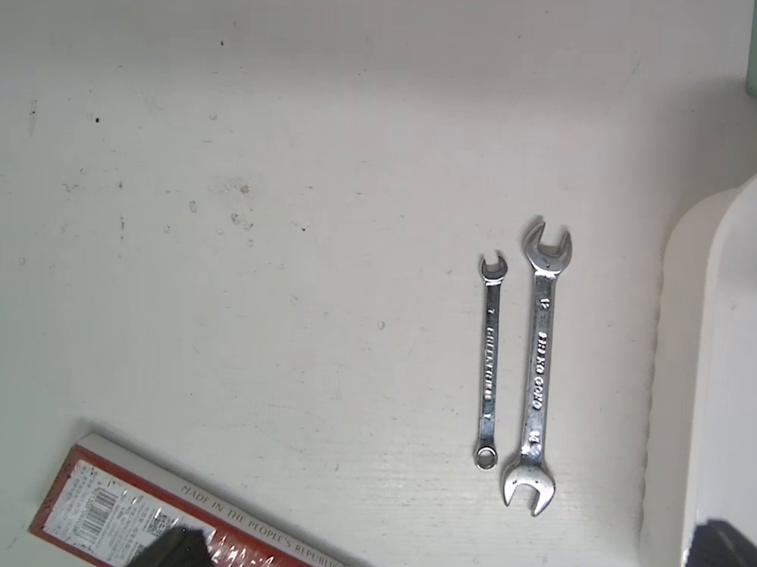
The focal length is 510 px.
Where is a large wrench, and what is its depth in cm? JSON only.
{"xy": [548, 260], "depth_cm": 27.7}
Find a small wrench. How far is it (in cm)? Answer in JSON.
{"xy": [493, 273], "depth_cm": 27.8}
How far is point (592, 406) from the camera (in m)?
0.288
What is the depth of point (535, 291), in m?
0.280
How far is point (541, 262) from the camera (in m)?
0.277
